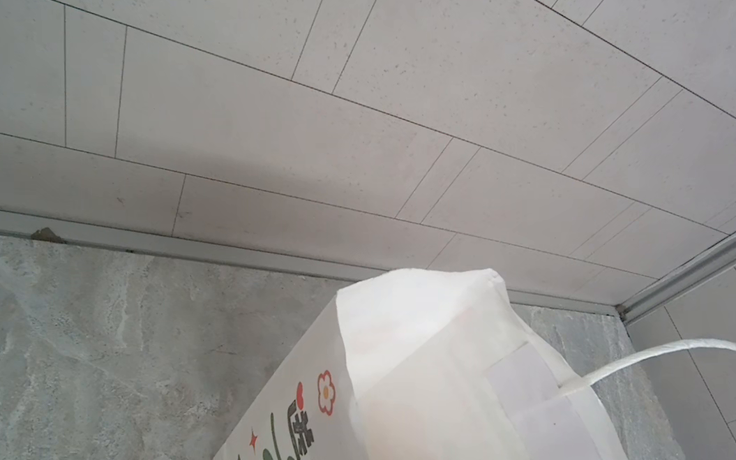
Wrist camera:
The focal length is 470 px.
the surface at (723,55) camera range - 18 inches
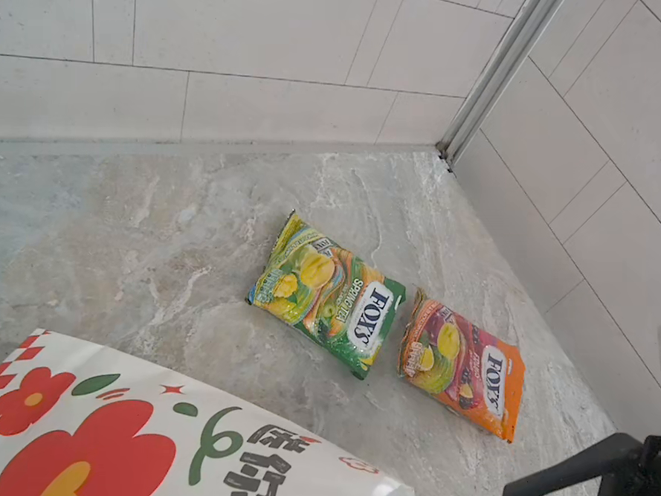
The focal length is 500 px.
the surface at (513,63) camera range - 31 inches
